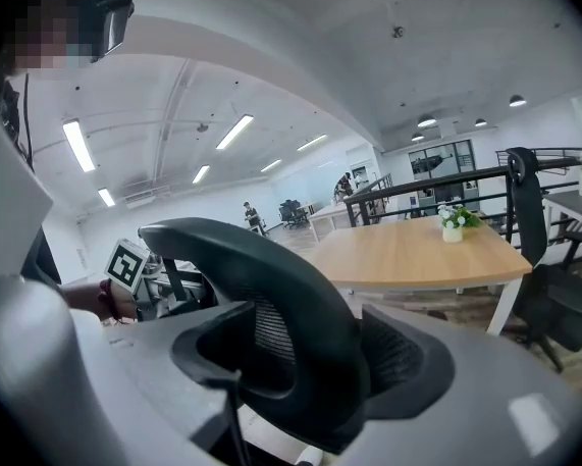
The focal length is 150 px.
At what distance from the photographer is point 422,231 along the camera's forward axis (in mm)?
788

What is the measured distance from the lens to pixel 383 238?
0.930 meters

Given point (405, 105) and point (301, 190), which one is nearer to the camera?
point (405, 105)

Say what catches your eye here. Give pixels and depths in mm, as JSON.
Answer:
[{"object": "light wooden desk", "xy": [416, 252], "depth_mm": 638}]

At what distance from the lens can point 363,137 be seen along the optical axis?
3.274 m

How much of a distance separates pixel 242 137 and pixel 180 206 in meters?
3.295

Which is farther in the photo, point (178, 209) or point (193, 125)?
point (178, 209)

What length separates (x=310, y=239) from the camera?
4.337 m

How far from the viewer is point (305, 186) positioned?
614.8 centimetres

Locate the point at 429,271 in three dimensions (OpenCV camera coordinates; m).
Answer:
(0.566, 0.166, 0.483)

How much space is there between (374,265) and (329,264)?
0.881 feet

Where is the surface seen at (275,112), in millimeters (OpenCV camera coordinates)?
(-498, -3424, 3718)

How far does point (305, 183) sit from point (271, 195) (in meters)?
1.536

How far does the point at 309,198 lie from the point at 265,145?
2.764 metres

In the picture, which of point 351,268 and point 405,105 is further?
point 405,105

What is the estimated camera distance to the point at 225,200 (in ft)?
19.456

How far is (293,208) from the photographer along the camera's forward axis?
6054 millimetres

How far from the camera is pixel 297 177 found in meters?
6.217
